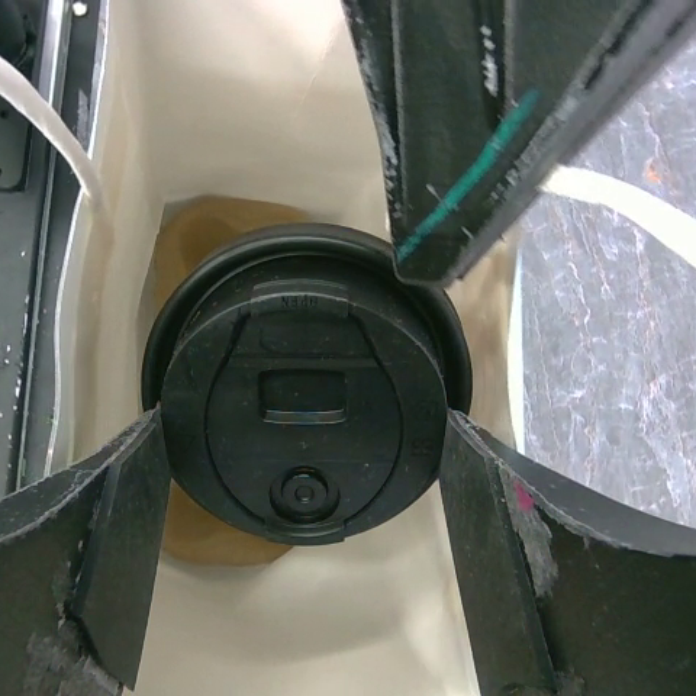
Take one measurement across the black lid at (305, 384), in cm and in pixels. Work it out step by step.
Actual size ≈ 8.0 cm
Edges: (186, 281), (425, 488)
Apparent size = √((425 − 186)² + (488 − 281)²) = 316 px
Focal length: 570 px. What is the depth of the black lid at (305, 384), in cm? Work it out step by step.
Distance from the camera = focal length × actual size / apparent size = 570 × 8.0 / 316 = 14.4 cm
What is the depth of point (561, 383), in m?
0.427
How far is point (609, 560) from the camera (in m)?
0.064
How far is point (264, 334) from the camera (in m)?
0.129
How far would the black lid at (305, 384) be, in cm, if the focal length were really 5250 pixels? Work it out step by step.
Distance from the camera = focal length × actual size / apparent size = 5250 × 8.0 / 316 = 132.9 cm
